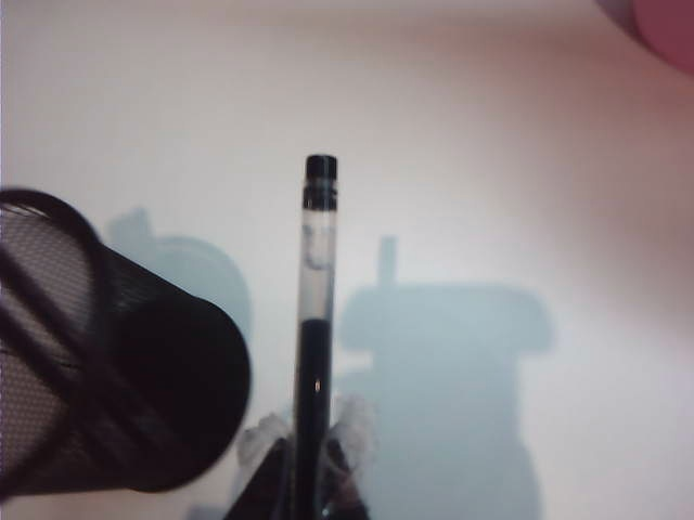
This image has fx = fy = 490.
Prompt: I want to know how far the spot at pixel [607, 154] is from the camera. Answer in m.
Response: Approximately 0.213 m.

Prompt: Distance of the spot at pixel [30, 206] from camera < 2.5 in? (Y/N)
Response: N.

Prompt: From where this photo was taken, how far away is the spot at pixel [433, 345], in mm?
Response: Approximately 203 mm.

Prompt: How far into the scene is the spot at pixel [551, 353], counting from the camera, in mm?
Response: Approximately 192 mm.

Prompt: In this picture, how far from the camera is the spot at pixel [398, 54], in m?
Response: Approximately 0.256 m.

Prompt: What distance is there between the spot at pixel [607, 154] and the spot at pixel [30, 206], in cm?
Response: Approximately 21.7 cm.

